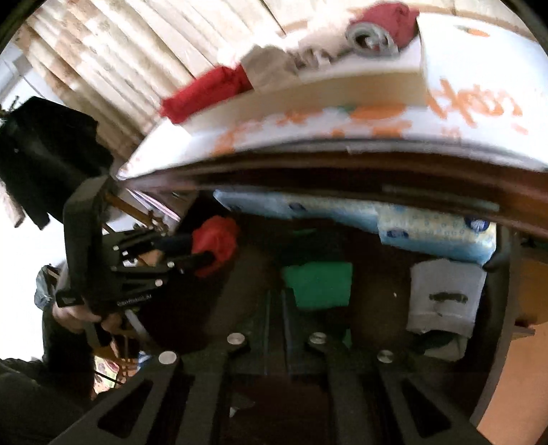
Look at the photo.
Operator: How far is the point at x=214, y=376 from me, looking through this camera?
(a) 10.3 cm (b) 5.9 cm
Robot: b
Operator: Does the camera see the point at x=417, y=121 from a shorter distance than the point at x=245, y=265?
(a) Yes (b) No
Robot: a
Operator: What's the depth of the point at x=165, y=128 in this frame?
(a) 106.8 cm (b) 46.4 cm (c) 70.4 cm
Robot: b
